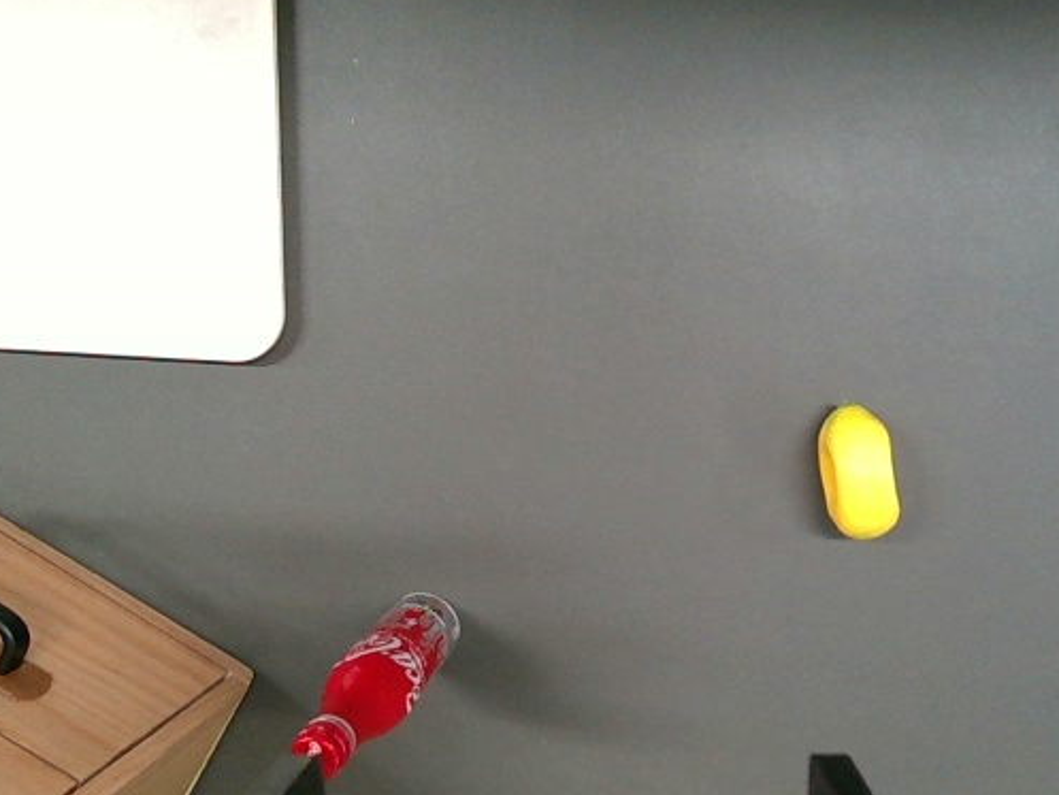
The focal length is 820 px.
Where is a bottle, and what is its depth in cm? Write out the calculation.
Location: (373, 685)
Edges: (345, 654), (408, 711)
Apparent span = √((408 − 345)² + (711 − 654)²) = 85 px
Real span ≈ 5.0 cm
Distance = focal length × real span / apparent span = 820 × 5.0 / 85 = 48.2 cm
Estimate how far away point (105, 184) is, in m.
0.54
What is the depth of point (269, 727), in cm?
61.6
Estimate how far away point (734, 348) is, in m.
0.53
